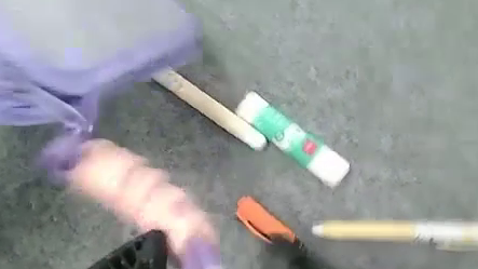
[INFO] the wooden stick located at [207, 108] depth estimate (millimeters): 328
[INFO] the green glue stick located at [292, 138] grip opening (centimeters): 2.0
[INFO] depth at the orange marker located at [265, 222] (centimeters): 30.0
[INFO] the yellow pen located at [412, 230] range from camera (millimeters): 314
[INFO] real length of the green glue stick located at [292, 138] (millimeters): 85
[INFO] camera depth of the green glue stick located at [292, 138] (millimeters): 328
